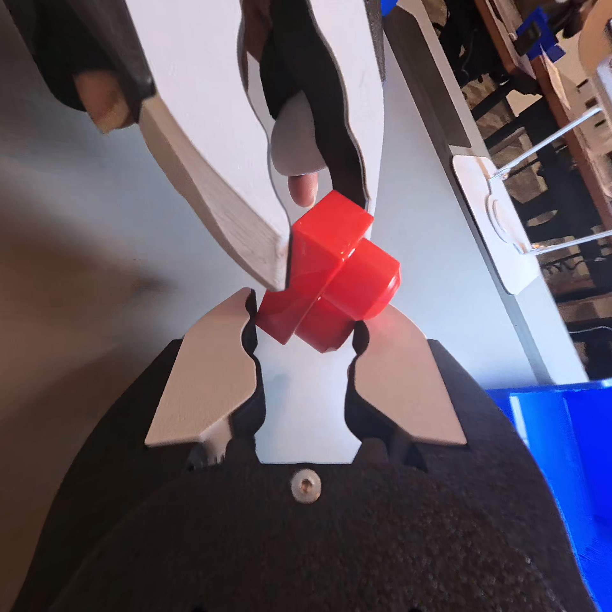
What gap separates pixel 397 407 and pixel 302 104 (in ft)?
0.372

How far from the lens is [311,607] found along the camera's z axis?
0.037 meters

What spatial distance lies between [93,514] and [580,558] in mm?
494

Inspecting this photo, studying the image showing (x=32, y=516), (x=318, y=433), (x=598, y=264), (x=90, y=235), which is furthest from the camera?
(x=598, y=264)

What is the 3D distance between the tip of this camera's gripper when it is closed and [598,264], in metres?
1.670

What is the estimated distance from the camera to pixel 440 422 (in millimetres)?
65

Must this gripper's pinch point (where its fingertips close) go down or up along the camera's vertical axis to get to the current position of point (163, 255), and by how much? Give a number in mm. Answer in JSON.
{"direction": "up", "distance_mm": 21}

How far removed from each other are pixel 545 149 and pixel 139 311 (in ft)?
5.909

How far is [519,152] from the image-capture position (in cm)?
308.3

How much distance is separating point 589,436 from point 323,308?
0.495m

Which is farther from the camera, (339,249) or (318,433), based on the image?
(318,433)

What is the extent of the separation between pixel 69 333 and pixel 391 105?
405 millimetres

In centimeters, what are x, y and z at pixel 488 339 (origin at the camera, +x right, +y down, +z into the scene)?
(22.4, 4.1, 31.4)

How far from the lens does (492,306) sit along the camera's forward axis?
339mm

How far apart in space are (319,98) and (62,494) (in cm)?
12.7

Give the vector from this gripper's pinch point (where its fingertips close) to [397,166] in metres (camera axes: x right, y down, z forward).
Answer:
(0.107, -0.155, 0.156)

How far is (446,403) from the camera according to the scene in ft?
0.228

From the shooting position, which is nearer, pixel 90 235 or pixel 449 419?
pixel 449 419

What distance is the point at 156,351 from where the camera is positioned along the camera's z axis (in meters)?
0.134

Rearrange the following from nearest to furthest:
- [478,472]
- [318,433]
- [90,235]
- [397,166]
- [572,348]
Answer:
1. [478,472]
2. [90,235]
3. [318,433]
4. [397,166]
5. [572,348]

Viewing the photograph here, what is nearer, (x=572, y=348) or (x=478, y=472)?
(x=478, y=472)

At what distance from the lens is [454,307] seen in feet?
0.955

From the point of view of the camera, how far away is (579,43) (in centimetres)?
27.6

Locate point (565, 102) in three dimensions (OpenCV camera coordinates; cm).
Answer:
(114.0, -89.2, 112.6)

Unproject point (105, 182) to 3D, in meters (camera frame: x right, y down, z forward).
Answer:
(-0.110, -0.068, 0.141)

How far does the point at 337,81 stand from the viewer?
0.081 m

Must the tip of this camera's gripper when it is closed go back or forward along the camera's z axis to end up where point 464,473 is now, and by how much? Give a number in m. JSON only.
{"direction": "back", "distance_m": 0.089}
